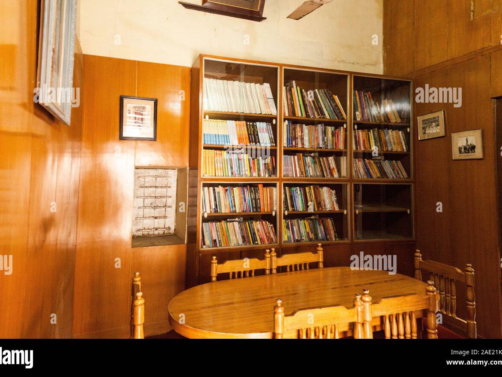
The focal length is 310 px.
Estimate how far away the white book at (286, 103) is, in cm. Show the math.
Endpoints: (285, 86), (286, 116)
Physical size ≈ 32.8 cm
Size in pixels = √((286 − 285)² + (116 − 86)²) = 30 px
Depth = focal length × physical size ÷ size in pixels = 310 × 32.8 ÷ 30 = 338.9 cm
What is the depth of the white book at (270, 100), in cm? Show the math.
Endpoints: (265, 82), (276, 114)
Physical size ≈ 36.6 cm
Size in pixels = √((276 − 265)² + (114 − 82)²) = 34 px
Depth = focal length × physical size ÷ size in pixels = 310 × 36.6 ÷ 34 = 333.7 cm
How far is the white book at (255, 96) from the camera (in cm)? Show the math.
Endpoints: (253, 83), (257, 113)
Physical size ≈ 32.7 cm
Size in pixels = √((257 − 253)² + (113 − 83)²) = 30 px
Depth = focal length × physical size ÷ size in pixels = 310 × 32.7 ÷ 30 = 337.9 cm
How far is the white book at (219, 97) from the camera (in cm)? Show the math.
Endpoints: (219, 80), (220, 111)
Physical size ≈ 31.7 cm
Size in pixels = √((220 − 219)² + (111 − 80)²) = 31 px
Depth = focal length × physical size ÷ size in pixels = 310 × 31.7 ÷ 31 = 317.0 cm
